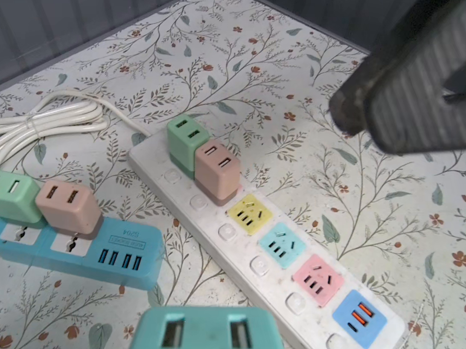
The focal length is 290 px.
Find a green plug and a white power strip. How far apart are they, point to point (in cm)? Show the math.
Green plug: pixel (185, 144), depth ≈ 26.6 cm
White power strip: pixel (261, 246), depth ≈ 26.7 cm
Gap in the image plane ≈ 11.3 cm
Depth gap = 26.7 - 26.6 = 0.1 cm
Straight-line distance = √(gap in the image plane² + depth gap²) = √(11.3² + 0.1²) = 11.3 cm
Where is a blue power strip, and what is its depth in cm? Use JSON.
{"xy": [80, 246], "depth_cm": 26.0}
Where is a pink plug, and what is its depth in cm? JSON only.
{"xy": [217, 174], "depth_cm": 25.0}
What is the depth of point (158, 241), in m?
0.266
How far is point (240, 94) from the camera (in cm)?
41.9
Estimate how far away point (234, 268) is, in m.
0.258
